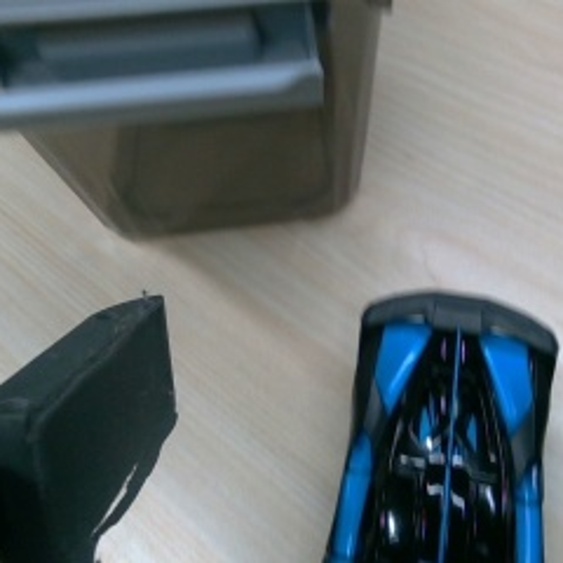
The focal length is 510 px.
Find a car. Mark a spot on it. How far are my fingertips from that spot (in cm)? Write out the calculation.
Where the fingertips would meet: at (396, 310), depth: about 11.2 cm
Car: at (442, 486), depth: about 15.3 cm
Forward = object depth - fingertip depth = 15.3 - 11.2 = 4.1 cm
Right of the fingertips: about 1.7 cm
Down from the fingertips: about 5.5 cm
Distance = sqrt(forward^2 + right^2 + down^2) = sqrt(4.1^2 + 1.7^2 + 5.5^2) = 7.1 cm
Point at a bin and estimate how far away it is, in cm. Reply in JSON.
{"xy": [186, 102], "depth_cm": 13.0}
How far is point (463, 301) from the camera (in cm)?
18.3
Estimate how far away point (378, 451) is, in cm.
16.1
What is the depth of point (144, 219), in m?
0.220
